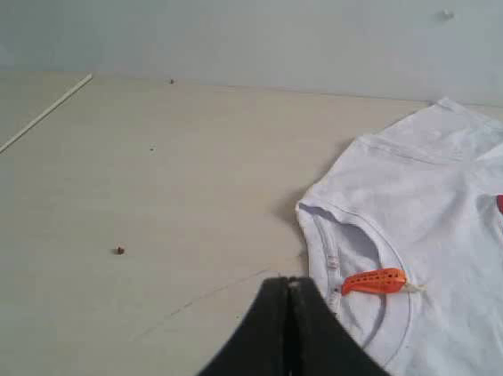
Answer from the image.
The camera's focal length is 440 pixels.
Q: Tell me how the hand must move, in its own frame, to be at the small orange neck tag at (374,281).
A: Right 68 millimetres, down 109 millimetres, forward 191 millimetres.
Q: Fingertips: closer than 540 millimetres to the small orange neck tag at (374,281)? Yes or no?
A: Yes.
